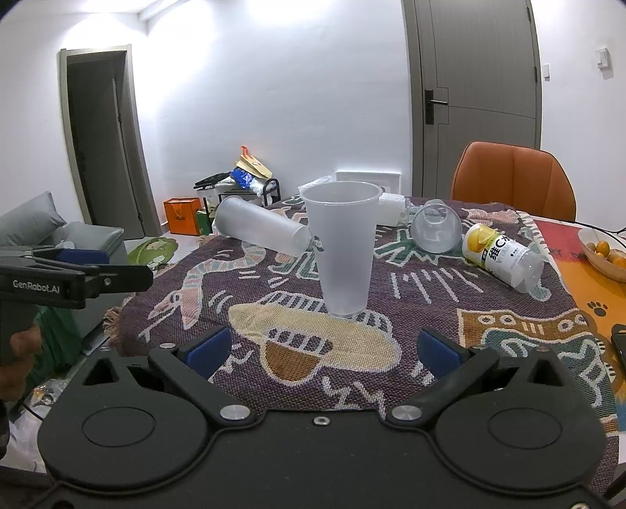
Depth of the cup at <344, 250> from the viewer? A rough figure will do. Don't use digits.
Twenty-nine centimetres.
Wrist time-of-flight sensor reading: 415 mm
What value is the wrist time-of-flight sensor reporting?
The wrist time-of-flight sensor is reporting 415 mm.
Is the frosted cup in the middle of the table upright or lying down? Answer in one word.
Upright
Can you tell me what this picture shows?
A black robot gripper faces a table covered with a patterned cloth, holding plastic cups and a bottle with a yellow and white label, in a white-walled room with grey doors and a brown chair.
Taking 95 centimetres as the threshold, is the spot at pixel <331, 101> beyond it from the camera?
Yep.
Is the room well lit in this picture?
Yes, the room is bright, with strong light reflecting off the white walls.
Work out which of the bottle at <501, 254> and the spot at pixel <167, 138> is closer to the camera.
The bottle at <501, 254>.
